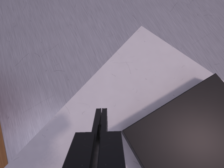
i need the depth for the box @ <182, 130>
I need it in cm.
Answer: 20.2cm
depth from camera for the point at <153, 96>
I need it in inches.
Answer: 9.8in
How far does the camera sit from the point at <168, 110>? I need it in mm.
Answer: 210mm
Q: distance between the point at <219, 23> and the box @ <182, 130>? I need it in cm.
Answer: 24.5cm
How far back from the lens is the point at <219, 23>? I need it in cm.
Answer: 30.4cm
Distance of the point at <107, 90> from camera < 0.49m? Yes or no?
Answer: yes
